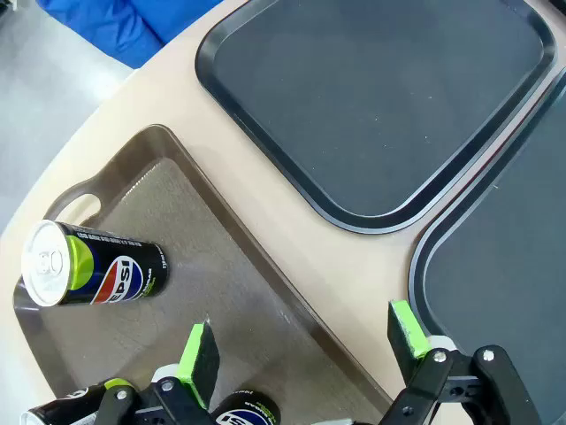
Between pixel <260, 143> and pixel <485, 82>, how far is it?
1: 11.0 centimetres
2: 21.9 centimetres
2: 21.9 centimetres
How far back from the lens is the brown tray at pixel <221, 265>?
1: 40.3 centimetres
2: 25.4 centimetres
2: 25.4 centimetres
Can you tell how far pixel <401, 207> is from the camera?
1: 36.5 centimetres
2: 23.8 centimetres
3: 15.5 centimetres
2: 23.8 centimetres
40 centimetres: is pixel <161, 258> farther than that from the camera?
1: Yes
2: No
2: No
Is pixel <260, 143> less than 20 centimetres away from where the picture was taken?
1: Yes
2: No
2: No
